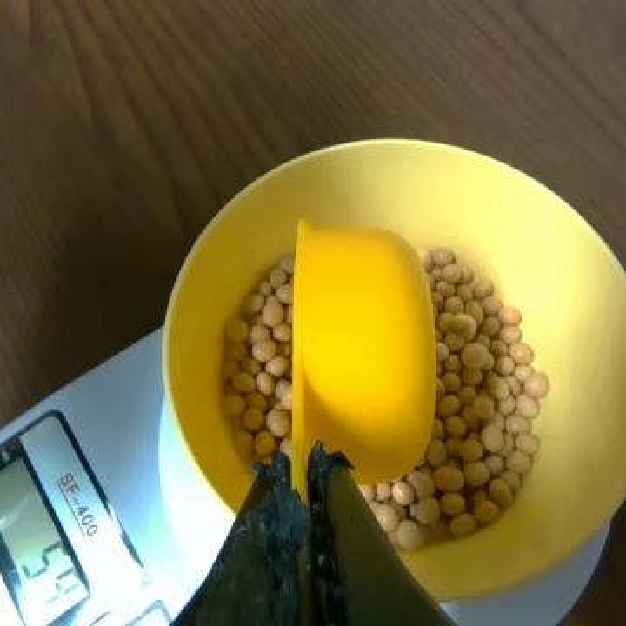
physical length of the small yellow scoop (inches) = 2.1
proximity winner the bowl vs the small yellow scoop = small yellow scoop
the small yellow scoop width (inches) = 1.1
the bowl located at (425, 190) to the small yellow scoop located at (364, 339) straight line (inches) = 2.9
